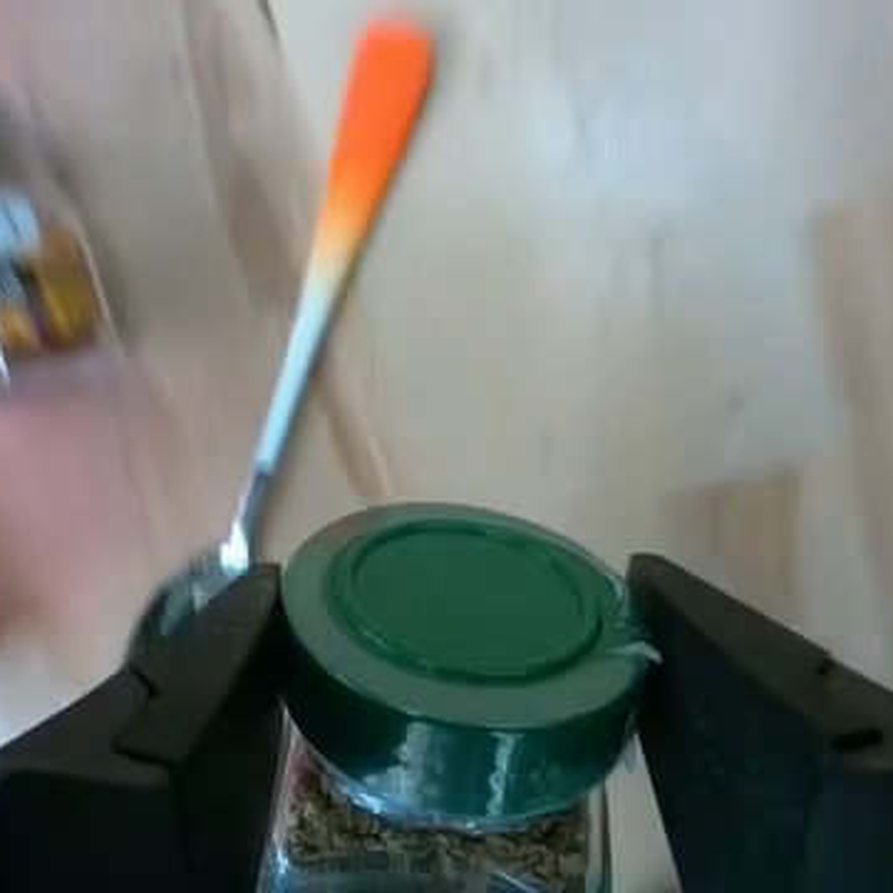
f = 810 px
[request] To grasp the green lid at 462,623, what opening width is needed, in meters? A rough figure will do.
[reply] 0.04 m, roughly.
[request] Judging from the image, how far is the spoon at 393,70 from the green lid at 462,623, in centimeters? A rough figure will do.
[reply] I get 12 cm.
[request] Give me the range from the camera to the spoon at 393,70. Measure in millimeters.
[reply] 159 mm.
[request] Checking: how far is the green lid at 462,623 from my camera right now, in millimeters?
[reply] The camera is 93 mm from the green lid at 462,623.
